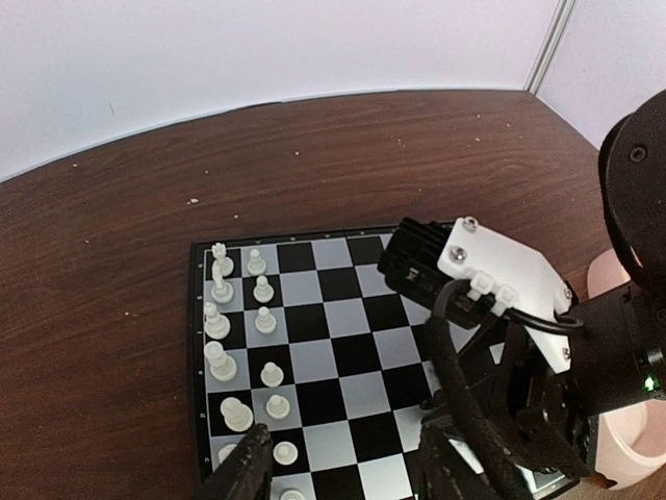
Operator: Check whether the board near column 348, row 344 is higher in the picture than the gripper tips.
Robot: yes
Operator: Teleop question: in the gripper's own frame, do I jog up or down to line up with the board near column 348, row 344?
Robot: down
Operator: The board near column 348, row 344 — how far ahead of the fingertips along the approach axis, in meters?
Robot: 0.147 meters
